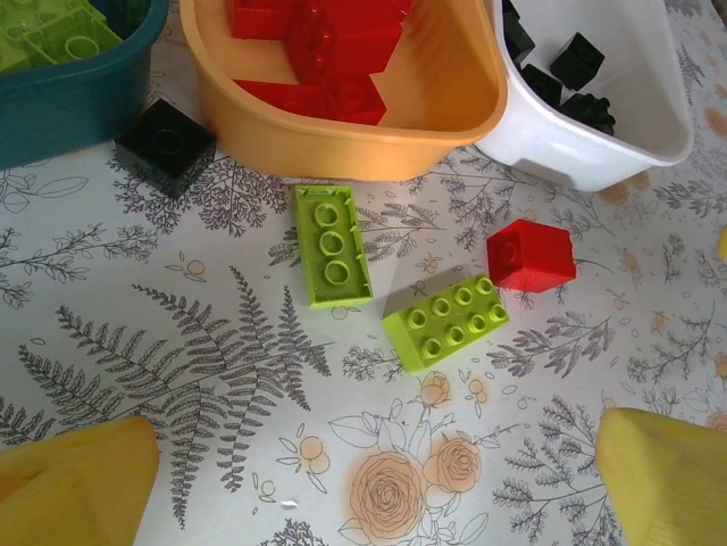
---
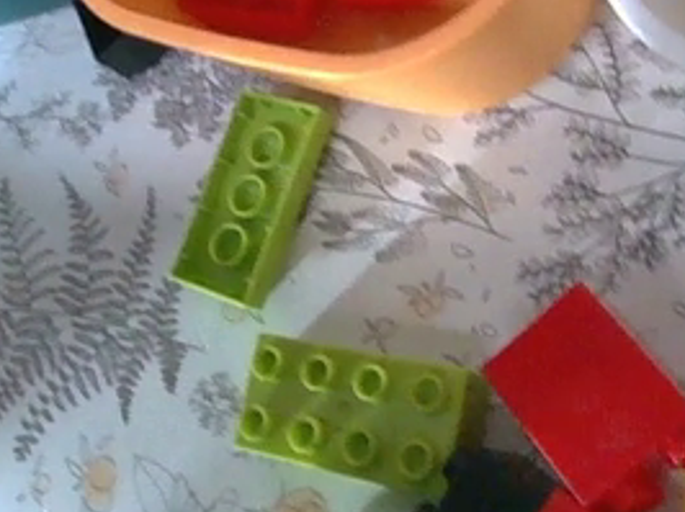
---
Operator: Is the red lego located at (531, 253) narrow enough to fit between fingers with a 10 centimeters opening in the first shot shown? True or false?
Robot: True.
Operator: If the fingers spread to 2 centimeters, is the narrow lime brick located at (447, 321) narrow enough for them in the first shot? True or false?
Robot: False.
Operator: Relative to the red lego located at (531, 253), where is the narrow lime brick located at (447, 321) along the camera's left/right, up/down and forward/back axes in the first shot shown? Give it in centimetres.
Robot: Left: 5.1 centimeters, then down: 3.6 centimeters, then back: 2.1 centimeters.
